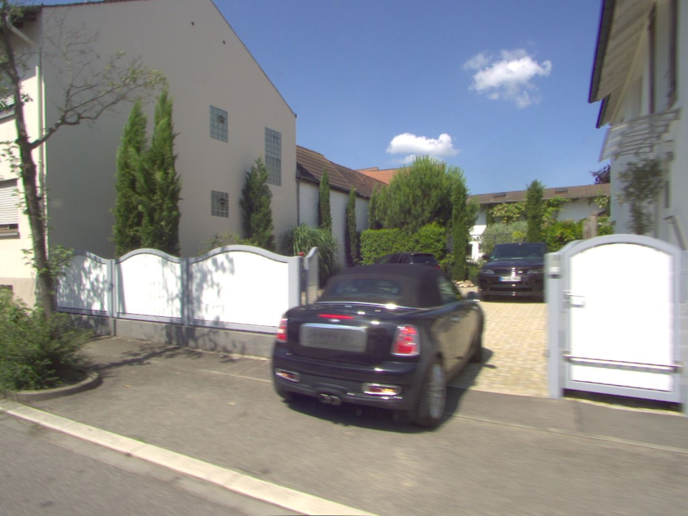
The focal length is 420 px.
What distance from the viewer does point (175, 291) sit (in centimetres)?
716

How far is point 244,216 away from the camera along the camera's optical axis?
14.4 metres

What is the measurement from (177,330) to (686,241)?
816 cm

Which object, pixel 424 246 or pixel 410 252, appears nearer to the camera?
pixel 410 252

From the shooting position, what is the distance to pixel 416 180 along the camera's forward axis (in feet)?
72.0

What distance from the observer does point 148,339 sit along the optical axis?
7347 millimetres

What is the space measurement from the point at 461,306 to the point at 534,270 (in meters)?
7.91

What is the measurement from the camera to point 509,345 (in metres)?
7.08

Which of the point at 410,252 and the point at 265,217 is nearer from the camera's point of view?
the point at 265,217

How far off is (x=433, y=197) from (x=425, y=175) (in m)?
1.24

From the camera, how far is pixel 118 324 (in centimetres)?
779

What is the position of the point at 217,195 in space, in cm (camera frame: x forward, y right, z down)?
(1368, -417, -198)

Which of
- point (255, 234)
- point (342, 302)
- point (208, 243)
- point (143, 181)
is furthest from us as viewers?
point (255, 234)

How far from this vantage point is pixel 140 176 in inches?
357

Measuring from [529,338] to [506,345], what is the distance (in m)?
0.76

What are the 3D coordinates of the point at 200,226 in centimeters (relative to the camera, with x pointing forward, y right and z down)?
(1285, -445, -94)

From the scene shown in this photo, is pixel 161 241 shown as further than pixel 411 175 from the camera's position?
No

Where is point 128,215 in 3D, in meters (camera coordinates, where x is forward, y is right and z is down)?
(9.39, -4.93, -0.94)

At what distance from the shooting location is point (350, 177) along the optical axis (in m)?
24.2

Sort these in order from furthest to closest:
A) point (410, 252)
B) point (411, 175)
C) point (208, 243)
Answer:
point (411, 175)
point (410, 252)
point (208, 243)

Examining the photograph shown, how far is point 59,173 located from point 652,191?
1241cm

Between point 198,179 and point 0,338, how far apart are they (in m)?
8.35

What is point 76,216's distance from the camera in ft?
31.4
